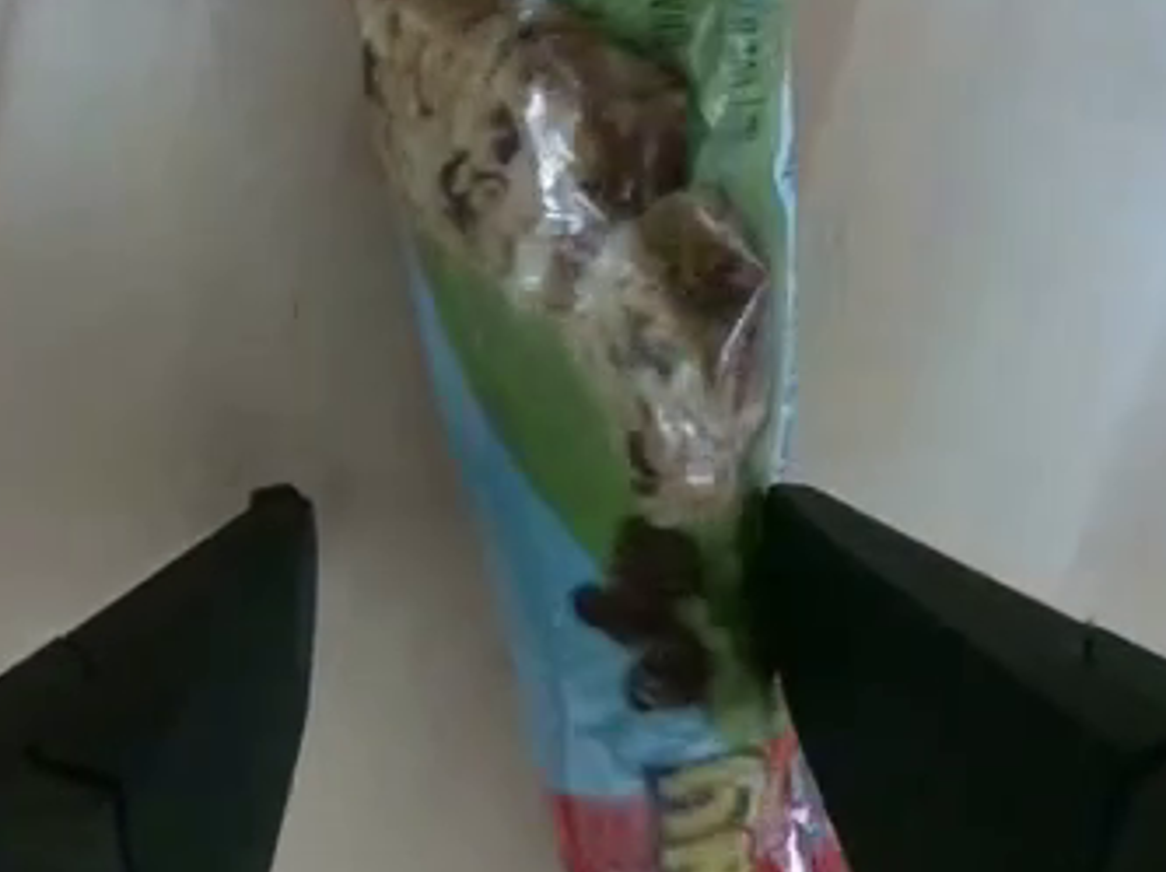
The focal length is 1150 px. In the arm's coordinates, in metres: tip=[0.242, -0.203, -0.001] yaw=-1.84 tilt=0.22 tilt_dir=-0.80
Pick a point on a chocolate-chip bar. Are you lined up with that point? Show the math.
Chocolate-chip bar: at (575, 257)
Spot straight below the gripper: (565, 549)
Offset right in the picture ≈ -0.002 m
Offset up in the picture ≈ 0.029 m
Picture right, in the arm's axes = (cos(yaw), sin(yaw)) = (cos(-1.84), sin(-1.84)) = (-0.266, -0.964)
Picture up, in the arm's axes = (-sin(yaw), cos(yaw)) = (0.964, -0.266)
Move = offset right · picture right + offset up · picture up = -0.002 · (-0.266, -0.964) + 0.029 · (0.964, -0.266) = (0.028, -0.006) m
New position = tip + move = (0.242, -0.203) + (0.028, -0.006) = (0.270, -0.209) m
Distance to move = √(0.028² + (-0.006)²) = 0.029 m
Lined up (within 0.02 m)? 0.029 ≥ 0.02, so no
